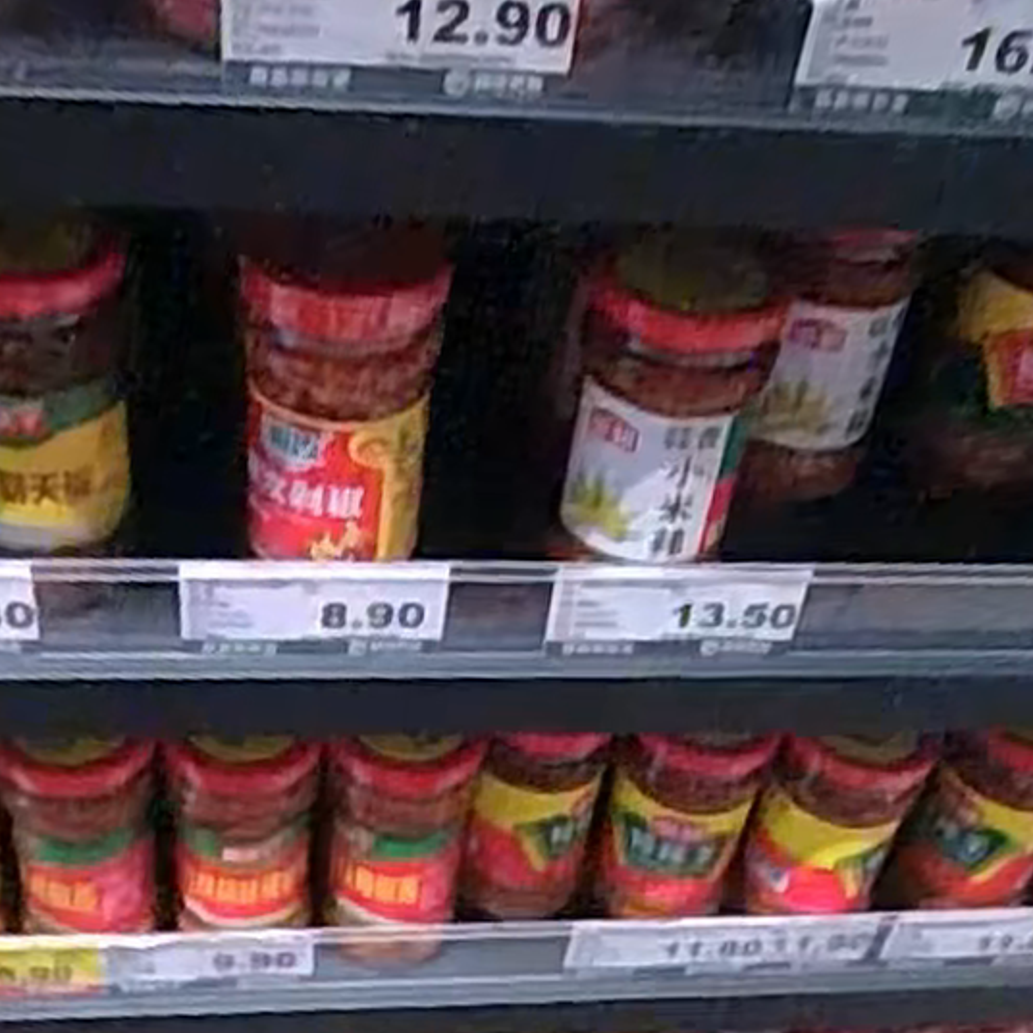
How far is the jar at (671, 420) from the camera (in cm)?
52.8
